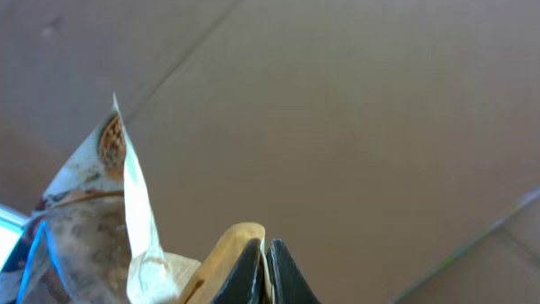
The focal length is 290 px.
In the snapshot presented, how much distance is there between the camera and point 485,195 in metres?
0.556

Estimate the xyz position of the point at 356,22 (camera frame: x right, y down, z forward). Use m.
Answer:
(0.096, -0.144, 0.321)

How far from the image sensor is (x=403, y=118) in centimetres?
40.7

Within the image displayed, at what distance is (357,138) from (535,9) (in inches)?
10.99

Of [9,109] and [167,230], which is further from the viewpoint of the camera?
[167,230]

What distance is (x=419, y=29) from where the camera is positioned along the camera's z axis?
13.61 inches

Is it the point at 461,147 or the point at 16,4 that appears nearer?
the point at 16,4

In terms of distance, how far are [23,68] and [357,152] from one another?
389 mm

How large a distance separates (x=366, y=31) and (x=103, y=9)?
270 mm

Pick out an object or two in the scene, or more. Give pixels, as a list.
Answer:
- held packet (80, 231)

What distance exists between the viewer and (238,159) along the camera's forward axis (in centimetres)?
36.4

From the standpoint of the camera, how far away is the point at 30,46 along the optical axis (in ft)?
0.804

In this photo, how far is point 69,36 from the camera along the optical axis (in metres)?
0.250

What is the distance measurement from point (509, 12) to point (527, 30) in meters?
0.049

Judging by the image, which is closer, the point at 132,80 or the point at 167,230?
the point at 132,80

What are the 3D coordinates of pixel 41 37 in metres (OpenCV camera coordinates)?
(-0.198, -0.100, 0.244)

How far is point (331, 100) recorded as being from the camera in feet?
1.185

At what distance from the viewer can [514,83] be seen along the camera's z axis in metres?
0.429
